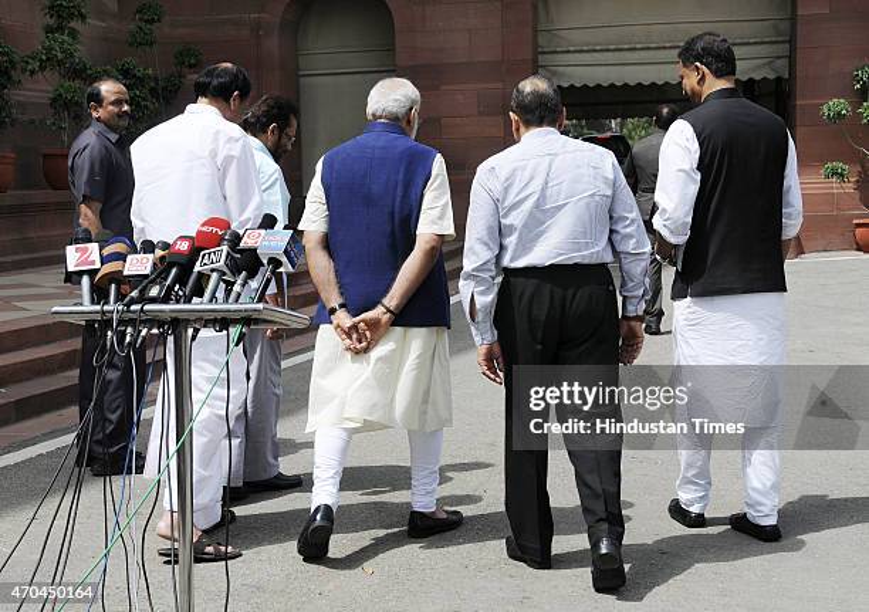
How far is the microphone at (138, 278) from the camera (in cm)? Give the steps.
Edge pixels: (147, 239), (133, 289)
Actual span across the line of sight ≈ 14.5 cm
Apparent span = √((147 - 133)² + (289 - 239)²) = 52 px
Focal length ≈ 1290 px
Distance = focal length × actual span / apparent span = 1290 × 14.5 / 52 = 359.7 cm
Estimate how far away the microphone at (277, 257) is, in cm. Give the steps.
Edge pixels: (276, 228), (285, 296)
Actual span across the line of sight ≈ 19.2 cm
Apparent span = √((285 - 276)² + (296 - 228)²) = 69 px
Distance = focal length × actual span / apparent span = 1290 × 19.2 / 69 = 359.0 cm
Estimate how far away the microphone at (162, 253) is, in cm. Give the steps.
Edge pixels: (163, 240), (159, 266)
Actual span across the line of sight ≈ 8.0 cm
Apparent span = √((163 - 159)² + (266 - 240)²) = 26 px
Distance = focal length × actual span / apparent span = 1290 × 8.0 / 26 = 396.9 cm
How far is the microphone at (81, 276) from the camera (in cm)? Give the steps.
Edge pixels: (79, 228), (84, 304)
Actual span across the line of sight ≈ 21.7 cm
Apparent span = √((84 - 79)² + (304 - 228)²) = 76 px
Distance = focal length × actual span / apparent span = 1290 × 21.7 / 76 = 368.3 cm
